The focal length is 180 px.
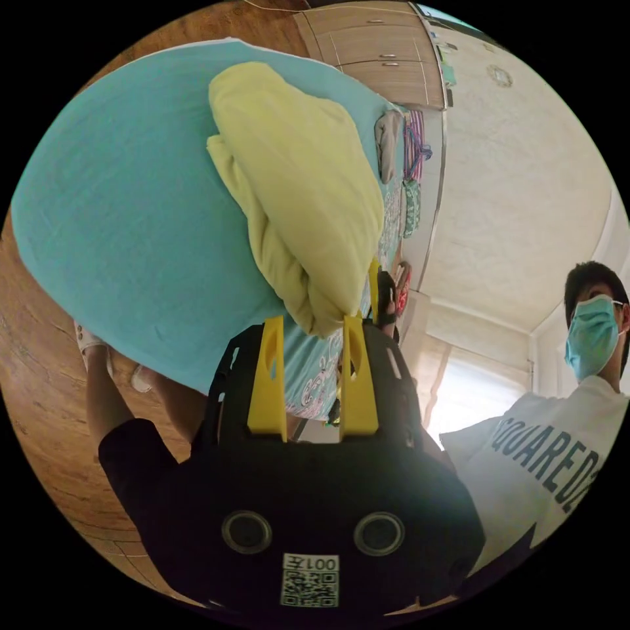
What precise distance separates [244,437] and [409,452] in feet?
0.189

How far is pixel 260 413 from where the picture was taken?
66 mm

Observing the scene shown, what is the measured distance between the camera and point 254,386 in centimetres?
7.5

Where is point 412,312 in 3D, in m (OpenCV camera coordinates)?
(1.115, -0.100, 2.043)

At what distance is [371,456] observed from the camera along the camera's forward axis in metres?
0.047

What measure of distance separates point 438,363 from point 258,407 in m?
2.163

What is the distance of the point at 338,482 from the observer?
0.041 m

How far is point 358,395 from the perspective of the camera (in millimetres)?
73

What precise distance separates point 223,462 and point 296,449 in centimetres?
2.5

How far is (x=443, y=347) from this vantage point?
1.788 m

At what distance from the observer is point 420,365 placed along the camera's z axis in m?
1.761

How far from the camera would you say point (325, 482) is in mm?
41

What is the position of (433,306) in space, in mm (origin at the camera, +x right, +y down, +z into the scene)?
(1411, -168, 2023)

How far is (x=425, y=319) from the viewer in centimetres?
197.5

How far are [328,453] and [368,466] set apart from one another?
0.013 m

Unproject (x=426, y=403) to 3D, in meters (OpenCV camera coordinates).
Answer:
(1.095, 0.847, 1.575)

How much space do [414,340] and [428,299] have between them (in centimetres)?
60.0

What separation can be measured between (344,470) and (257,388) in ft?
0.160
